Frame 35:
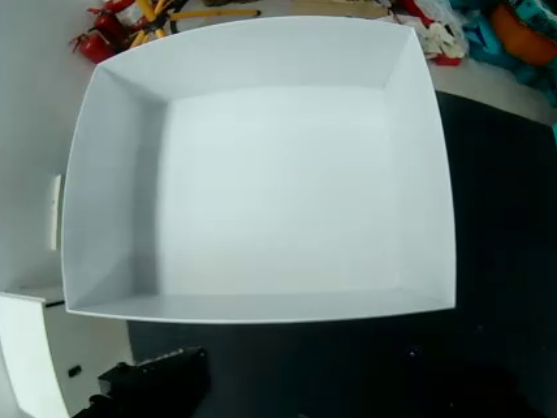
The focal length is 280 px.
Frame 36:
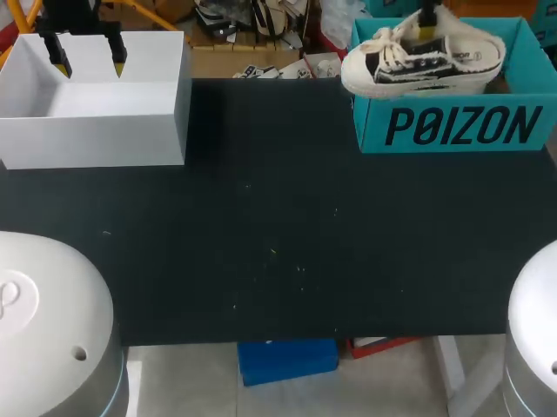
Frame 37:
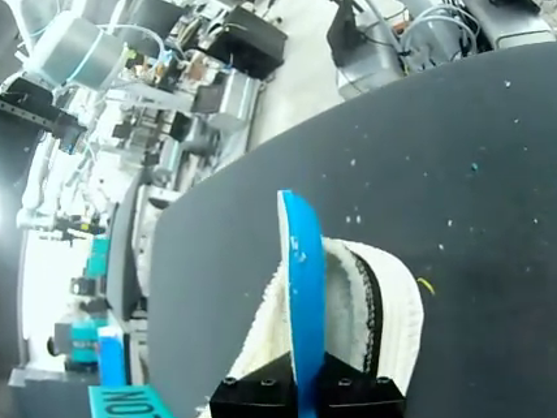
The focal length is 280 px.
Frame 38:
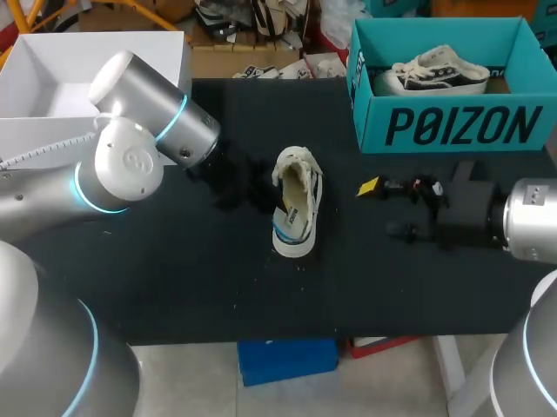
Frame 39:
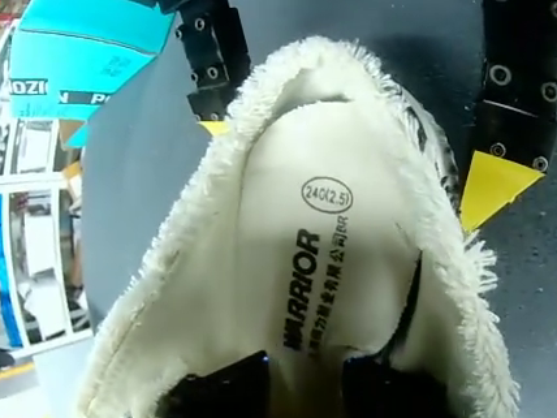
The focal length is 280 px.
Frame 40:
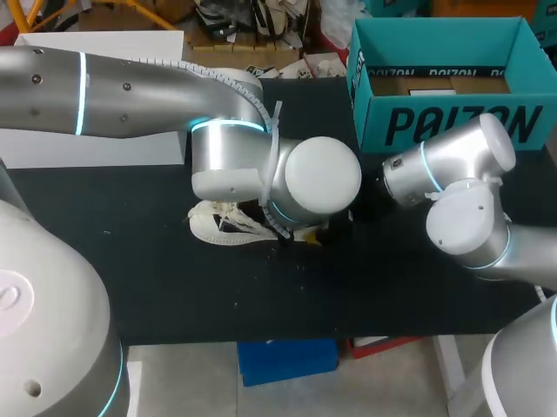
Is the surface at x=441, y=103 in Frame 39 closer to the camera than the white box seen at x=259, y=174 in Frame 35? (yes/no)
yes

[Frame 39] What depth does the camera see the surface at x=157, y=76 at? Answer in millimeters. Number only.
217

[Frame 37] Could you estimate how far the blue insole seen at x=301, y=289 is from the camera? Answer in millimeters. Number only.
88

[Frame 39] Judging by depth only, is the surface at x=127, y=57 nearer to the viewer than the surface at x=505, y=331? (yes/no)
no

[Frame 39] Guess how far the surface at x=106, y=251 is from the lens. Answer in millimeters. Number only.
290

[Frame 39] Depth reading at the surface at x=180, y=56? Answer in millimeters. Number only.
196

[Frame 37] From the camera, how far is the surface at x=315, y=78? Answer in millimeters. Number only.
1543

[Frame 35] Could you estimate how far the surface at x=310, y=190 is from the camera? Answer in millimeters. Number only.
348

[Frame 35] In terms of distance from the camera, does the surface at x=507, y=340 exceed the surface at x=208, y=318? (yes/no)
yes

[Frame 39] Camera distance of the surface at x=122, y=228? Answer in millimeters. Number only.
252

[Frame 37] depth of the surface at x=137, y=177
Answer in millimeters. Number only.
1251

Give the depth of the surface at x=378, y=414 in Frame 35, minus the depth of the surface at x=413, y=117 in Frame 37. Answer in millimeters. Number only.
125

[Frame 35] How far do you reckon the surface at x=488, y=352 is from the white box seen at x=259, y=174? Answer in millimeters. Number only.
435

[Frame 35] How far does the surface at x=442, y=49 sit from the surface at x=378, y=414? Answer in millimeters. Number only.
1555

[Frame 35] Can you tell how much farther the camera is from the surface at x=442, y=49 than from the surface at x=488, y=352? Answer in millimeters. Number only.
780

